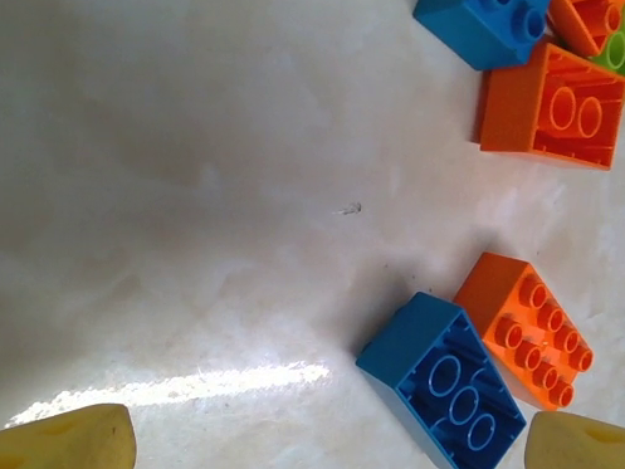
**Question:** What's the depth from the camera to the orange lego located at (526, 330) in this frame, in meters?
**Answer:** 0.168

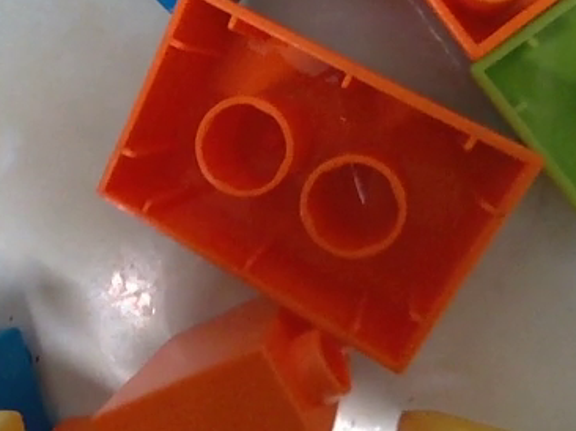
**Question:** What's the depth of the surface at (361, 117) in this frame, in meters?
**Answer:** 0.082

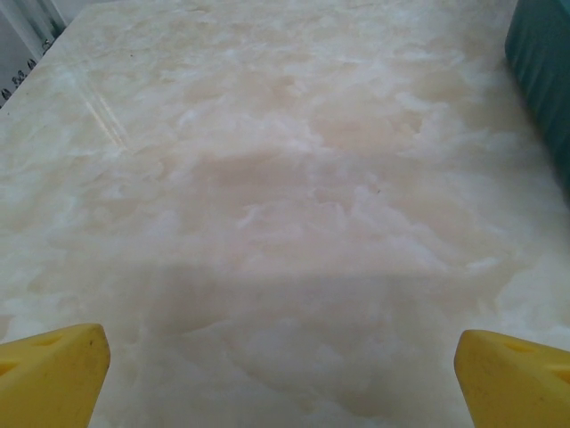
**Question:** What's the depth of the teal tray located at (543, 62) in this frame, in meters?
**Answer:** 0.189

